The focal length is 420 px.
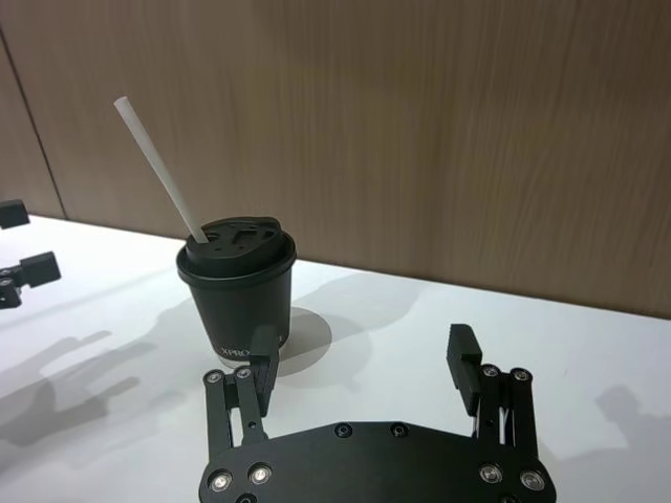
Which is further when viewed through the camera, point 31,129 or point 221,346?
point 31,129

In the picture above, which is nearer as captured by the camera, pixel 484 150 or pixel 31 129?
pixel 484 150

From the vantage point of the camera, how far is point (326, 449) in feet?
0.36

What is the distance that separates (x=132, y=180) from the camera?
545 millimetres

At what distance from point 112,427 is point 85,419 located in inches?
0.93

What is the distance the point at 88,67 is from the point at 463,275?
48.4cm

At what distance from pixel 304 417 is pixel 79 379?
7.40 inches

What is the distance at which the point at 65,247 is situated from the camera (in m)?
0.55

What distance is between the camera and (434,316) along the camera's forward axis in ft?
1.31

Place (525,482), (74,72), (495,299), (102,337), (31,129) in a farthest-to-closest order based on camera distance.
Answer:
(31,129) → (74,72) → (495,299) → (102,337) → (525,482)

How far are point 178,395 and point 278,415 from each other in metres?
0.08

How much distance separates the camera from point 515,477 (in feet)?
0.33

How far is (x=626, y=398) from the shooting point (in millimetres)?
301

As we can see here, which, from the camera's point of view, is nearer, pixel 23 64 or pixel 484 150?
pixel 484 150

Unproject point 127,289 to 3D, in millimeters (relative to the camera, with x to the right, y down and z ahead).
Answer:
(-230, 43, 453)

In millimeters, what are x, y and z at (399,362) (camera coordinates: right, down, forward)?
(53, 92, 344)

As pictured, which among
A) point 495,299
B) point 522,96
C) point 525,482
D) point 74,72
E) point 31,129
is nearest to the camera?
point 525,482

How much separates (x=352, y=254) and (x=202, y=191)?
0.664 feet

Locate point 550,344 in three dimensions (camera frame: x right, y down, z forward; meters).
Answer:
(0.187, 0.081, 0.357)

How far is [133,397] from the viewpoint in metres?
0.31

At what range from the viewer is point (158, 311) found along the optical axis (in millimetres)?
415

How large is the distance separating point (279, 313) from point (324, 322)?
0.08 m

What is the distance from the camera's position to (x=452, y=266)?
43.9 centimetres
